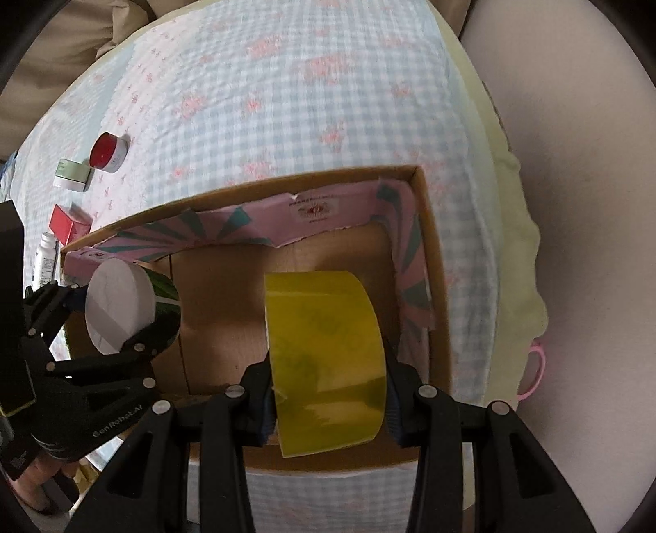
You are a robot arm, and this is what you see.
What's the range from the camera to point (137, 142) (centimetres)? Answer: 22.6
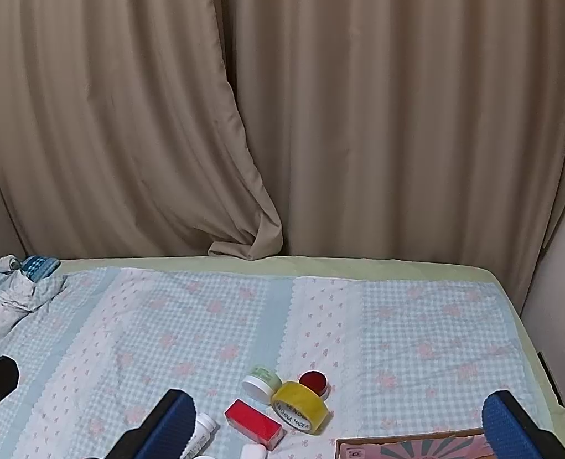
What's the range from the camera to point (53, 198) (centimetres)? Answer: 117.5
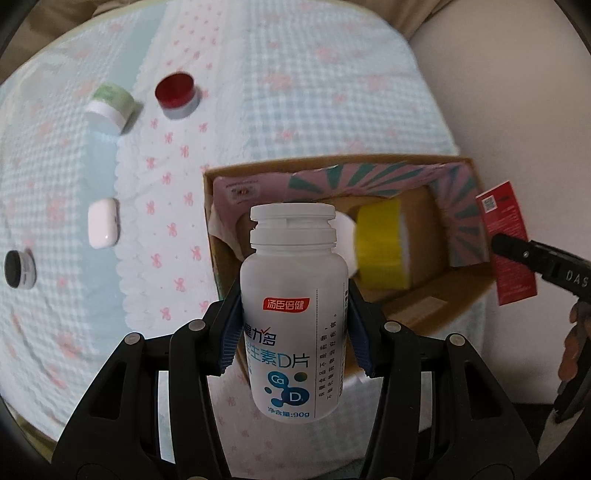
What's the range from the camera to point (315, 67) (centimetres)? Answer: 31.2
